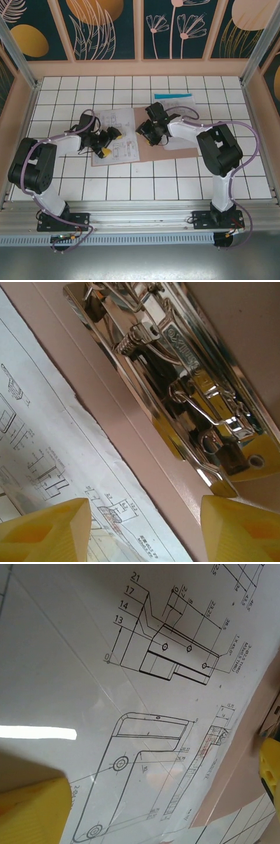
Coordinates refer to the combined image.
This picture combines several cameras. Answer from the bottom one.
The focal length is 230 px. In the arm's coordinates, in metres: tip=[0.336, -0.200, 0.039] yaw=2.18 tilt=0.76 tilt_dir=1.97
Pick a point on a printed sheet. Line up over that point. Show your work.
Printed sheet: at (88, 698)
Spot straight below the gripper: (133, 754)
Offset right in the image ≈ -0.014 m
Offset up in the image ≈ 0.038 m
Image right, in the arm's axes = (cos(yaw), sin(yaw)) = (cos(2.18), sin(2.18)) = (-0.572, 0.820)
Image up, in the arm's axes = (-sin(yaw), cos(yaw)) = (-0.820, -0.572)
Move = offset right × image right + offset up × image up = -0.014 × (-0.572, 0.820) + 0.038 × (-0.820, -0.572) = (-0.023, -0.033) m
Goal = tip + move = (0.336, -0.200) + (-0.023, -0.033) = (0.313, -0.233) m
Distance to move = √((-0.023)² + (-0.033)²) = 0.040 m
Lined up before the move (within 0.02 m)? 0.040 ≥ 0.02, so no
